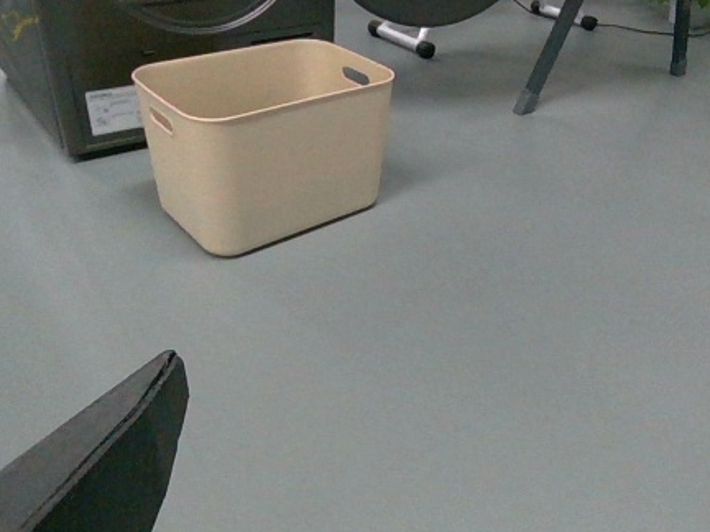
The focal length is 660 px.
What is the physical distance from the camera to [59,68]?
115.4 cm

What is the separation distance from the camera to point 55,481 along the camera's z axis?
72 millimetres

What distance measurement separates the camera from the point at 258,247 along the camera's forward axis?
1077 millimetres

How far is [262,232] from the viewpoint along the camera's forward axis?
1042 millimetres

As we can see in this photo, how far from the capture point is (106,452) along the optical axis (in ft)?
0.257

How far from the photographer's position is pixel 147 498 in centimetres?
9.0

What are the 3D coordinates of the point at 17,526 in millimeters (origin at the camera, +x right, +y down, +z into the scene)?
(-33, 26, 66)

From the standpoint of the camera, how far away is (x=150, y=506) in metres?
0.092

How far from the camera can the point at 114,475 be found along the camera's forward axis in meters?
0.081

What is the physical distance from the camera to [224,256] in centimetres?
106.9
